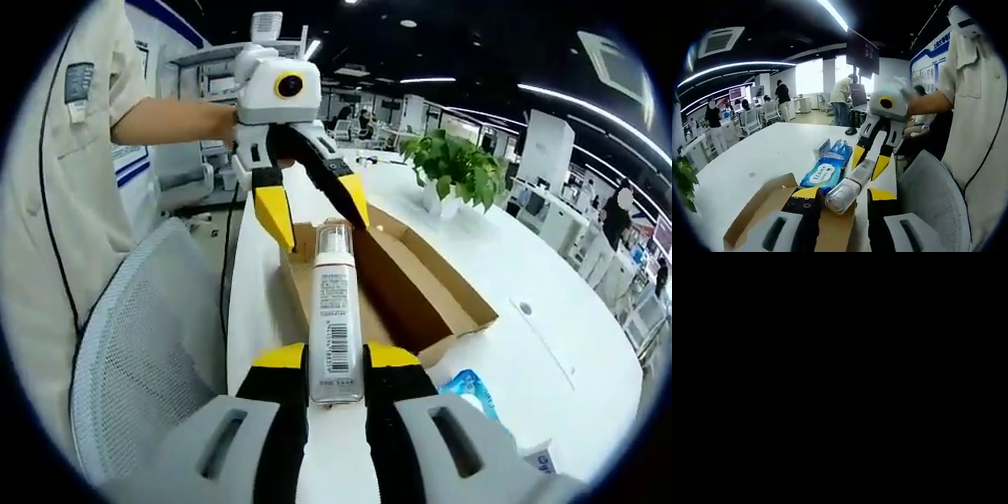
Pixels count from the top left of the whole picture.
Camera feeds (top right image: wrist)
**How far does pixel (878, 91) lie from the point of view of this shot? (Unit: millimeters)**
Around 184 millimeters

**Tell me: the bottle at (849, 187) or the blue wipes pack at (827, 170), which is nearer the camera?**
The bottle

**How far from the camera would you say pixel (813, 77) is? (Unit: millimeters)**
Around 4556 millimeters

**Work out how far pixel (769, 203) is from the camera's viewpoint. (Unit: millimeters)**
Around 231 millimeters

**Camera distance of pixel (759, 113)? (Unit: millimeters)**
Around 2498 millimeters

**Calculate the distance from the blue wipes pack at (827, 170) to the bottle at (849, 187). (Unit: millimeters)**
Around 273 millimeters

